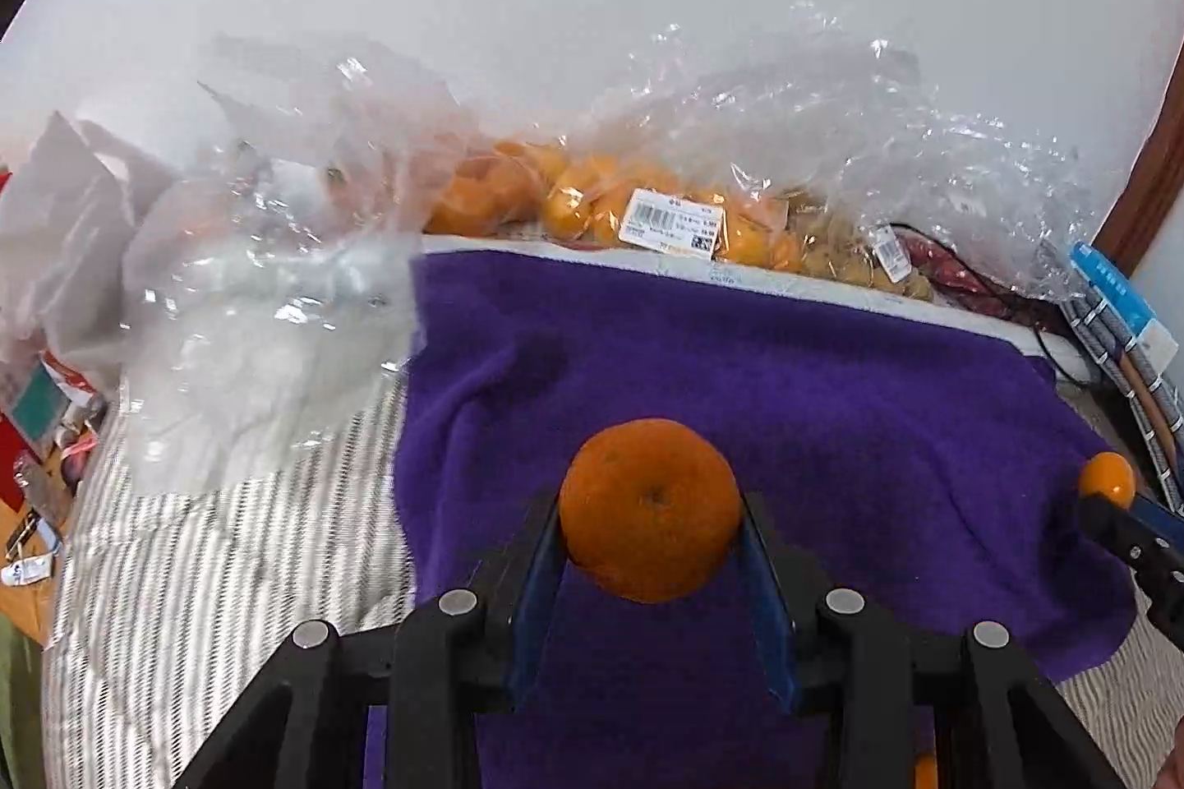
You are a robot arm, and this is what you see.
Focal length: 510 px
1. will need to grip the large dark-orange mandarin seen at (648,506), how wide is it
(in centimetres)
The estimated width of the large dark-orange mandarin seen at (648,506) is 4.0 centimetres.
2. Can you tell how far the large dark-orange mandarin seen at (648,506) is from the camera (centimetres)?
From the viewpoint of this photo, the large dark-orange mandarin seen at (648,506) is 10.0 centimetres away.
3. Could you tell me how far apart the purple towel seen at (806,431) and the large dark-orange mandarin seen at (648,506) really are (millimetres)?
The purple towel seen at (806,431) and the large dark-orange mandarin seen at (648,506) sit about 155 millimetres from each other.
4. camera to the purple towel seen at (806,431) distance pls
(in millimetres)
Seen from the camera, the purple towel seen at (806,431) lies at a depth of 235 millimetres.
